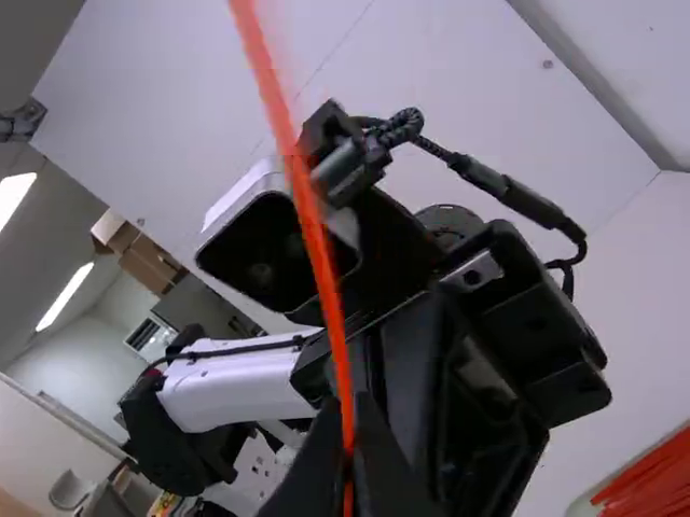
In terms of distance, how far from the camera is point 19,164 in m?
2.299

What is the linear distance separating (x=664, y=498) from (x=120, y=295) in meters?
5.437

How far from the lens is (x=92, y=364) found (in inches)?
175.93

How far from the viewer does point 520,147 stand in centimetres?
79.2

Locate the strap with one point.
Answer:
(325,303)

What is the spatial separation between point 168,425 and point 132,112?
2.195 feet

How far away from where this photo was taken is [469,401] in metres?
0.131

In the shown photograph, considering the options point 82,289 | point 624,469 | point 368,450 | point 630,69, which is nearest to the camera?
point 368,450

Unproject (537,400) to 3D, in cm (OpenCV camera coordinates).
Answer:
(6.4, 4.6, 14.0)

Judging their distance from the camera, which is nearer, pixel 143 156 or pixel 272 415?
pixel 272 415

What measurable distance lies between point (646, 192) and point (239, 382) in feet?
2.747

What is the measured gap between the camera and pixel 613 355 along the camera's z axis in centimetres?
60.3

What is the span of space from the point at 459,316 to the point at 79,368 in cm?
514.8

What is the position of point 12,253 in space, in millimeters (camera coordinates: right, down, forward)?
(-2233, -66, 2797)

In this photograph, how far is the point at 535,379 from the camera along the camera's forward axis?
139 millimetres

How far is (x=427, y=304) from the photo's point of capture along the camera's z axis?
0.131 m

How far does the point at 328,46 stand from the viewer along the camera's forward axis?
0.748 metres

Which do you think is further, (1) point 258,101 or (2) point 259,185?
(1) point 258,101
